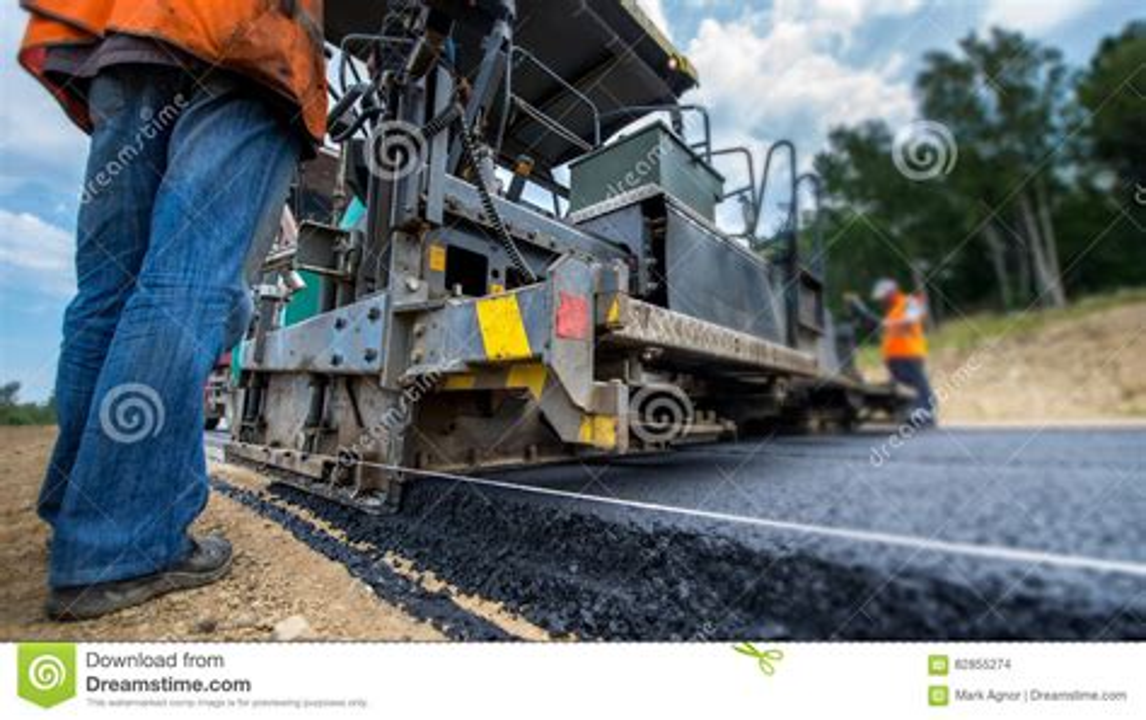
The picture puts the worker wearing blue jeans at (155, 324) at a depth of 102 cm.
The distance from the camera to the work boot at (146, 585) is 99 cm.
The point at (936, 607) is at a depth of 81 cm.
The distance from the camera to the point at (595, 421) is 119 cm.
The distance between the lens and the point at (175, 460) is 103 cm.
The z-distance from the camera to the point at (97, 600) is 94 cm.
